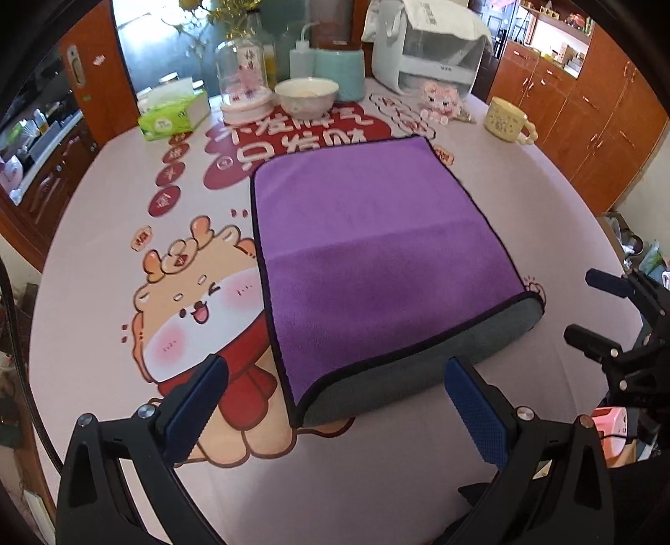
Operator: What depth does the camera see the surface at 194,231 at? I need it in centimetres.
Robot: roughly 27.2 centimetres
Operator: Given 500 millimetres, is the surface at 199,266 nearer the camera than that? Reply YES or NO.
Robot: YES
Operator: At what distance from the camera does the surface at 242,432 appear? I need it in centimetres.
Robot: roughly 18.0 centimetres
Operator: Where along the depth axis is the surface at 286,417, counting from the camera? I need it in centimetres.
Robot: roughly 18.9 centimetres
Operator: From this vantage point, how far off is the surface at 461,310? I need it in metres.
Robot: roughly 0.232 metres
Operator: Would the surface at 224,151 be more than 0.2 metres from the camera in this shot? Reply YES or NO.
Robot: YES
